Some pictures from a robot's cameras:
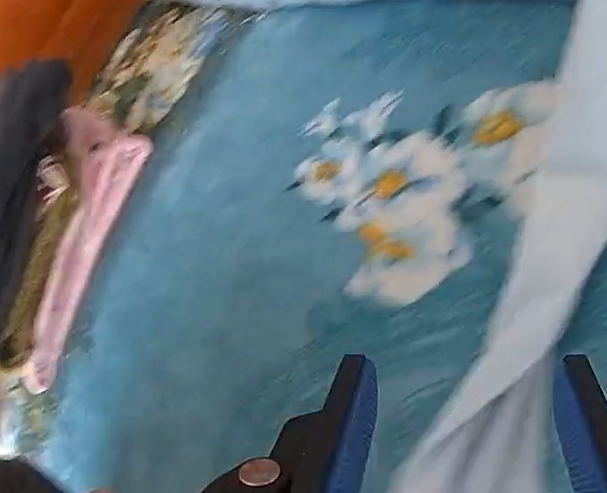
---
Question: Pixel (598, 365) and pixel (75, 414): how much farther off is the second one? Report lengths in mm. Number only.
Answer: 315

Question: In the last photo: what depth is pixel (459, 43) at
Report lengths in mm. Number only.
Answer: 319

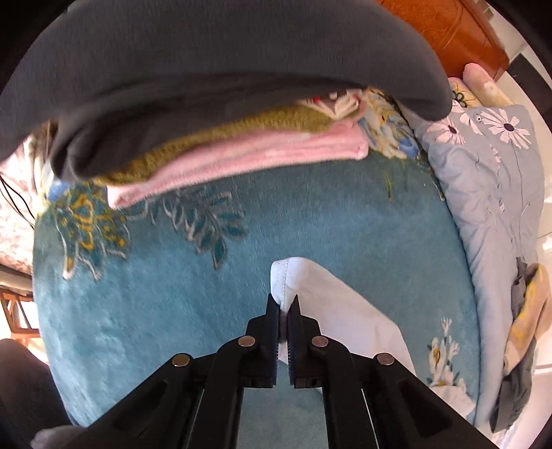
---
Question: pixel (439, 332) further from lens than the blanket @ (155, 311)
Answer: Yes

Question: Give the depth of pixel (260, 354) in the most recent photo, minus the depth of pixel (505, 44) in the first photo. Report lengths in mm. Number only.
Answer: -221

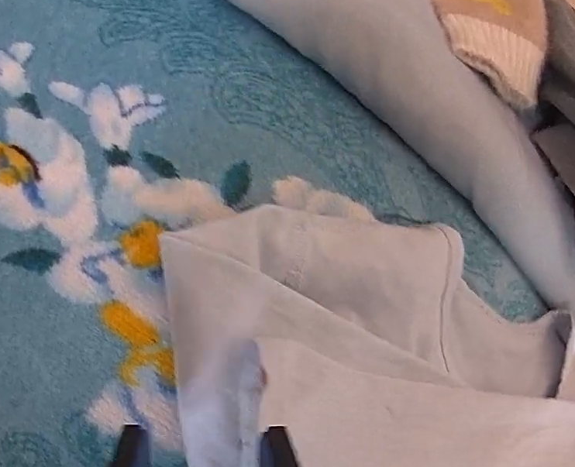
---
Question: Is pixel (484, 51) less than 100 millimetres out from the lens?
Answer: No

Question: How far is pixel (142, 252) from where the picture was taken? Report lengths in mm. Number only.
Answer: 166

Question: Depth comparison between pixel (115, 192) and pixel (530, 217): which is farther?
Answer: pixel (530, 217)

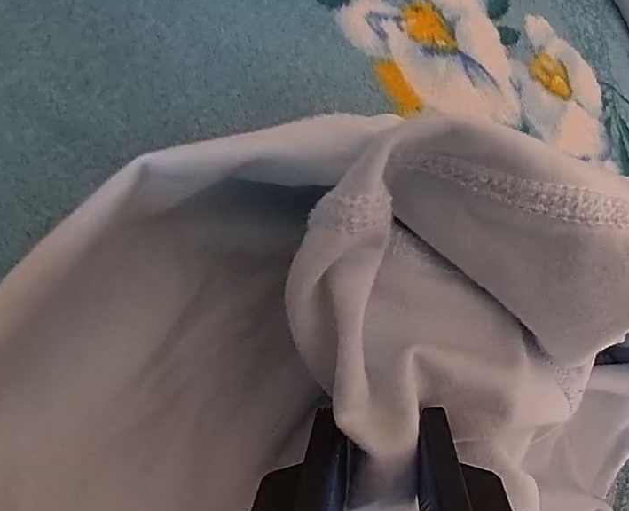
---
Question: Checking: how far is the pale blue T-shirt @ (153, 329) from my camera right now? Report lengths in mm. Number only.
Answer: 130

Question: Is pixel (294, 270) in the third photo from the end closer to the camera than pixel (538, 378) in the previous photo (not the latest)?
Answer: Yes

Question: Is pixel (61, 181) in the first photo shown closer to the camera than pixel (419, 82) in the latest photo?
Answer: No

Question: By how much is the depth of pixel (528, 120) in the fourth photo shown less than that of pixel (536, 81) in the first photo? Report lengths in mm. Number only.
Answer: 53

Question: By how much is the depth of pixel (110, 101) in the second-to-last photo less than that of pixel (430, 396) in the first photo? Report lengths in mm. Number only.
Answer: 55

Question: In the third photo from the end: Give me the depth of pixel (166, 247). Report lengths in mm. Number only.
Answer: 142

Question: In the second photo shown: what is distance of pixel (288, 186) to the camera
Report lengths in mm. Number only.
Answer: 180

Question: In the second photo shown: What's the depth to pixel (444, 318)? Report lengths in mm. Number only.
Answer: 197

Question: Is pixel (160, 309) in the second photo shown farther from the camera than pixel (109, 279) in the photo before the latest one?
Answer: No

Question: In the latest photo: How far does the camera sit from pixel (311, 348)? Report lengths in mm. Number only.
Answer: 116

